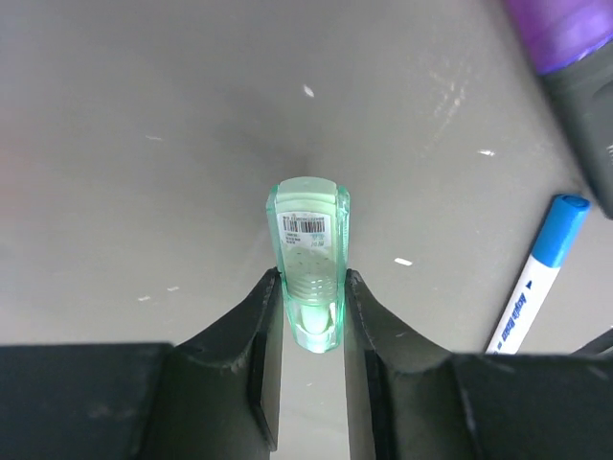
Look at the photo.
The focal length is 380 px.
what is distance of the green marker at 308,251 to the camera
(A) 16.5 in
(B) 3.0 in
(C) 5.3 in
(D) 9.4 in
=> (C)
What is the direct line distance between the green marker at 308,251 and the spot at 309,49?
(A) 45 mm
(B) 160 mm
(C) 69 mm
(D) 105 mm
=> (C)
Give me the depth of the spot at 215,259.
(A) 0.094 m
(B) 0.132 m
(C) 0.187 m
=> (C)
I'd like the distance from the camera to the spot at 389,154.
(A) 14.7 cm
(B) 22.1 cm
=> (A)
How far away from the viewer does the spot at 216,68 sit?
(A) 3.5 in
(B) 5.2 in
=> (B)
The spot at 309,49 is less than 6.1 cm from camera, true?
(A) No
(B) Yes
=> (A)
